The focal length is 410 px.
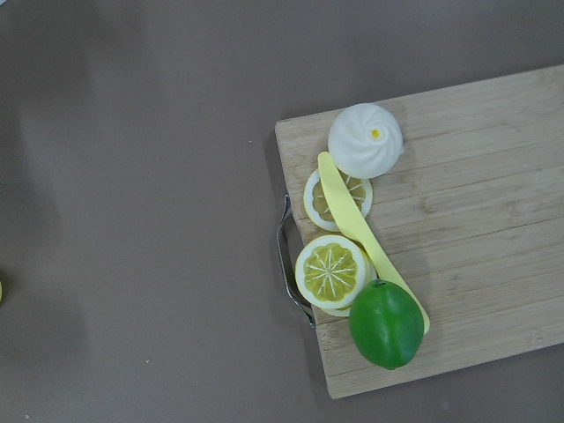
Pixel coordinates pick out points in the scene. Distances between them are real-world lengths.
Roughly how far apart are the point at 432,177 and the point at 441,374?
17.5cm

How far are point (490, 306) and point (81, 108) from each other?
0.40 metres

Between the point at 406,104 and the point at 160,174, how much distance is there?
0.730 ft

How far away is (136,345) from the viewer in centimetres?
35.3

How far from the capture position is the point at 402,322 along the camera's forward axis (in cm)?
30.3

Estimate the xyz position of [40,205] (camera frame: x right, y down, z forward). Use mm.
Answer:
(-208, -7, 353)

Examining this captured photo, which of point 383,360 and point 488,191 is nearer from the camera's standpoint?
point 383,360

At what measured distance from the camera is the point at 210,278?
0.36 metres

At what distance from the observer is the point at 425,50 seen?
1.218 feet

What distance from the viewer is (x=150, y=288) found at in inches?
13.98

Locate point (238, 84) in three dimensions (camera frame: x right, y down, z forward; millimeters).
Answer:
(-39, -115, 363)

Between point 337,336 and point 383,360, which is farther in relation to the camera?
point 337,336

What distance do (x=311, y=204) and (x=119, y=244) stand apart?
0.17 metres

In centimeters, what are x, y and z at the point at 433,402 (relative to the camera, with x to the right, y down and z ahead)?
(13.4, 16.7, 36.3)

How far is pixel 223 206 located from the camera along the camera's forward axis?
1.180 feet

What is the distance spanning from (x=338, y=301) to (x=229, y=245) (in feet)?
0.34

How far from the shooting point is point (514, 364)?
1.203 feet

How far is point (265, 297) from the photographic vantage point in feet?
1.18

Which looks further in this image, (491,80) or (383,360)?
(491,80)

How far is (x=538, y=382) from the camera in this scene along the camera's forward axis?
0.37 m

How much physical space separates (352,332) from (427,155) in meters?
0.16
